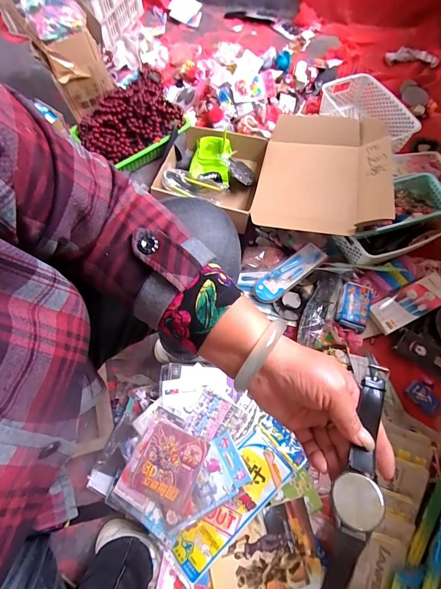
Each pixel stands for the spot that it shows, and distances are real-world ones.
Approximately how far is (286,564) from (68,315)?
624mm

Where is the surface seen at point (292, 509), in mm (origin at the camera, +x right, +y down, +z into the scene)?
(138, 412, 612)

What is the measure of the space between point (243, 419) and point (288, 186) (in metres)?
0.603

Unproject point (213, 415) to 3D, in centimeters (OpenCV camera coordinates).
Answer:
(-1.5, 24.3, 64.1)

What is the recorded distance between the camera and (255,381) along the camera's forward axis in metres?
0.276

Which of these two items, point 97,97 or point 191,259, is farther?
point 97,97

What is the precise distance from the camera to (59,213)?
0.808 feet

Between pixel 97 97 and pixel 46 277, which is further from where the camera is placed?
pixel 97 97

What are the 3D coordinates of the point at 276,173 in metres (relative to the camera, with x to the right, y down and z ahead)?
(0.157, -0.340, 0.898)

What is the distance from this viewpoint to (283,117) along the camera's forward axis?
3.369 ft

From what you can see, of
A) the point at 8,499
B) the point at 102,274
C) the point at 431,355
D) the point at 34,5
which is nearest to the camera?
the point at 8,499

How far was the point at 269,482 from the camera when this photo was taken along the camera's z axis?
59.8cm

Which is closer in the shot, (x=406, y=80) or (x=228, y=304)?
(x=228, y=304)

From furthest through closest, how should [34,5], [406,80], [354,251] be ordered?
1. [406,80]
2. [34,5]
3. [354,251]

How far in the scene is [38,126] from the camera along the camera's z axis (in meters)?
0.230

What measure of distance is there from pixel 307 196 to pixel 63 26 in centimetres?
86.6

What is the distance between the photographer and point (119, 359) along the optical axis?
787 mm

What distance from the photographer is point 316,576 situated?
593 mm

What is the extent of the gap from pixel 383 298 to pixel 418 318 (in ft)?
0.288

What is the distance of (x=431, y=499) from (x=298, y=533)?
0.261m

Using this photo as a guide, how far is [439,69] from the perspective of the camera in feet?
3.834

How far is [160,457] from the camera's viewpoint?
2.009 feet

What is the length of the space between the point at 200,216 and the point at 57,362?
209 mm
